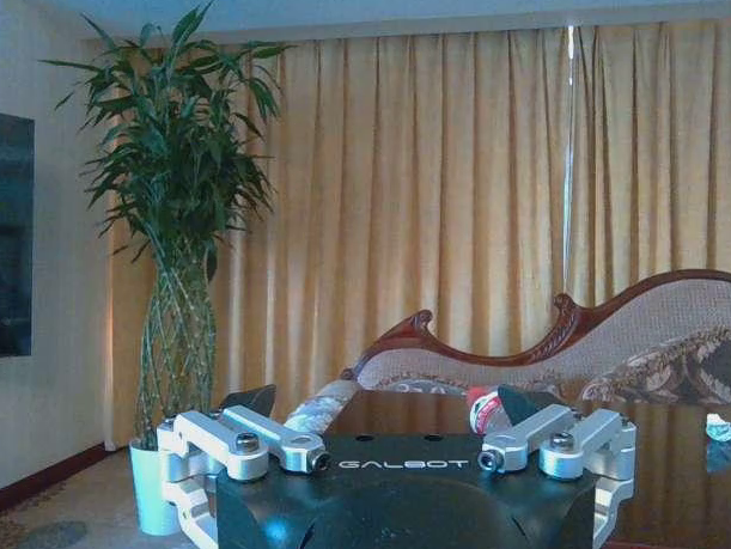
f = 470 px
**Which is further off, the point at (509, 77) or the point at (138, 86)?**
Of the point at (509, 77) and the point at (138, 86), the more remote from the camera is the point at (509, 77).

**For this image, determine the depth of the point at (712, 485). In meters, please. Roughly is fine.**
The image puts the point at (712, 485) at a depth of 0.4 metres.

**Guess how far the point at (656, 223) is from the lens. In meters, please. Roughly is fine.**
From the lens, the point at (656, 223) is about 2.4 metres away.

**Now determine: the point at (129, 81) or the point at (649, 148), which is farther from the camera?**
In this photo, of the point at (129, 81) and the point at (649, 148), the more distant one is the point at (649, 148).

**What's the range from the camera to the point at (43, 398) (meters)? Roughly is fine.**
The point at (43, 398) lies at roughly 2.2 metres from the camera.

